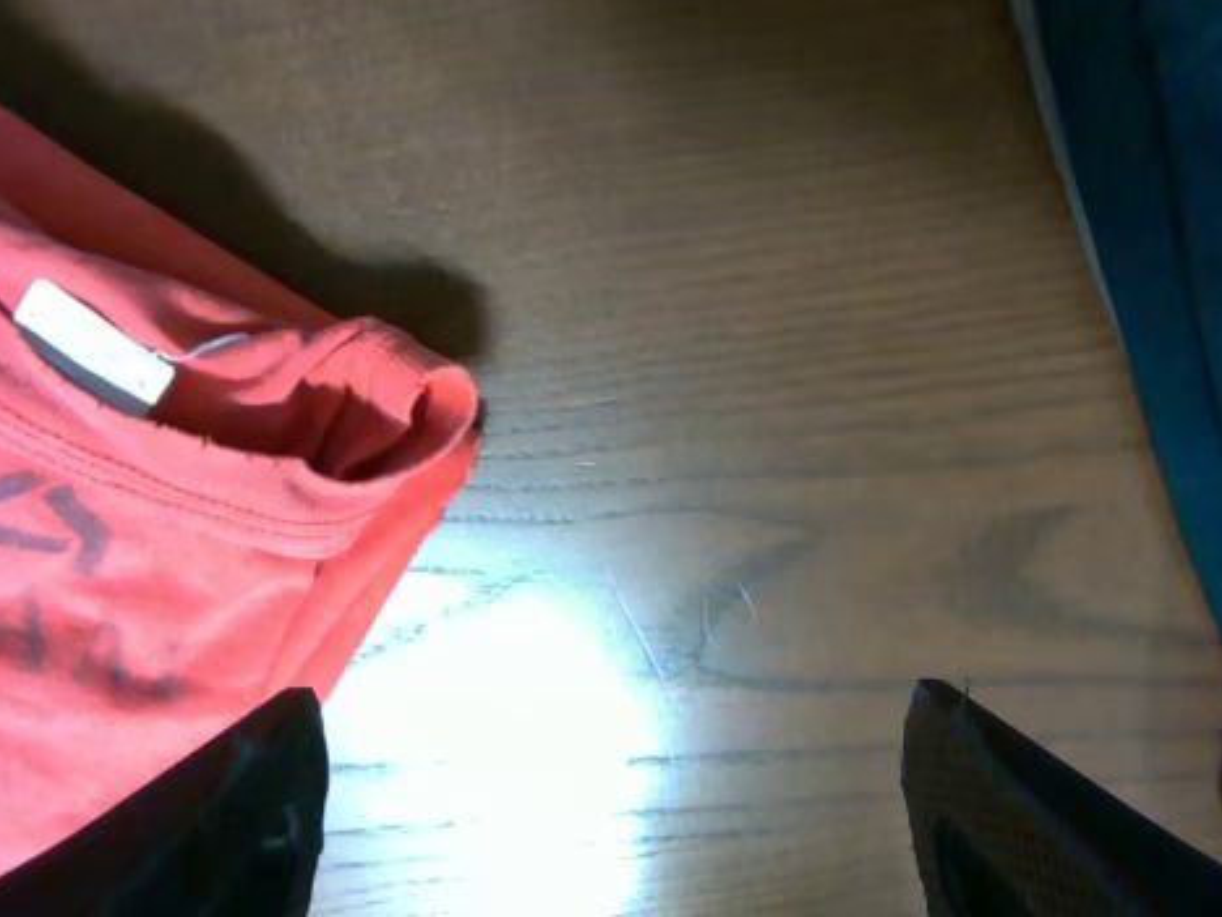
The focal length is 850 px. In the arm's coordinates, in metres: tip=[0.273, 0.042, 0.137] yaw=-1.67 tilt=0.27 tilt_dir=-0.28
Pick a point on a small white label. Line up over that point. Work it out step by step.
Small white label: at (56, 317)
Going straight down, the gripper lands at: (584, 482)
Gap right in the image ~ -0.116 m
Gap up in the image ~ 0.046 m
Image right, in the arm's axes = (cos(yaw), sin(yaw)) = (cos(-1.67), sin(-1.67)) = (-0.099, -0.995)
Image up, in the arm's axes = (-sin(yaw), cos(yaw)) = (0.995, -0.099)
Move = gap right * image right + gap up * image up = -0.116 * (-0.099, -0.995) + 0.046 * (0.995, -0.099) = (0.057, 0.111) m
New position = tip + move = (0.273, 0.042) + (0.057, 0.111) = (0.330, 0.153) m
Distance to move = sqrt(0.057**2 + 0.111**2) = 0.125 m
Lined up before moving (within 0.02 m)? 0.125 >= 0.02, so no
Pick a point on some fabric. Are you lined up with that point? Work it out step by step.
Fabric: at (79, 568)
Going straight down, the gripper lands at: (584, 482)
Gap right in the image ~ -0.134 m
Gap up in the image ~ -0.020 m
Image right, in the arm's axes = (cos(yaw), sin(yaw)) = (cos(-1.67), sin(-1.67)) = (-0.099, -0.995)
Image up, in the arm's axes = (-sin(yaw), cos(yaw)) = (0.995, -0.099)
Move = gap right * image right + gap up * image up = -0.134 * (-0.099, -0.995) + (-0.020) * (0.995, -0.099) = (-0.007, 0.135) m
New position = tip + move = (0.273, 0.042) + (-0.007, 0.135) = (0.266, 0.177) m
Distance to move = sqrt((-0.007)**2 + 0.135**2) = 0.135 m
Lined up (within 0.02 m)? 0.135 >= 0.02, so no
